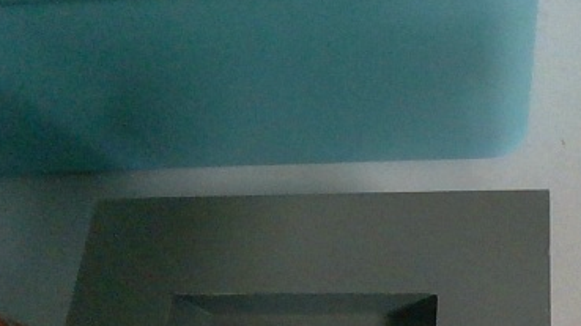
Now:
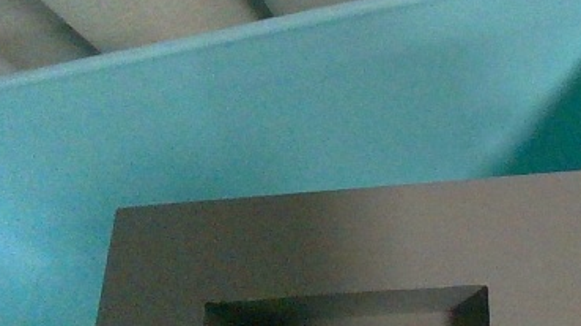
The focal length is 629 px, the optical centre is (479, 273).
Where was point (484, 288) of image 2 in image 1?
moved
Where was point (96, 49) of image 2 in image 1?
out of view
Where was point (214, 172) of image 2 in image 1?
out of view
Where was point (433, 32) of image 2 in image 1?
out of view
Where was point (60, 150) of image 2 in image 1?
out of view
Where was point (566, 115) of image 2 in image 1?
out of view
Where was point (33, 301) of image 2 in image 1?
out of view
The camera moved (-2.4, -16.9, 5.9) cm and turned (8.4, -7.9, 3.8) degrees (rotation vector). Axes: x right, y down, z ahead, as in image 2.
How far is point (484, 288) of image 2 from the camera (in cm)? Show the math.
Same point in image 1: it moved, so can't triangulate
Estimated depth ≈ 10.2 cm
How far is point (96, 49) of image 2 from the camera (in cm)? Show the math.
Same point in image 1: out of view, so can't triangulate
Estimated depth ≈ 23.1 cm
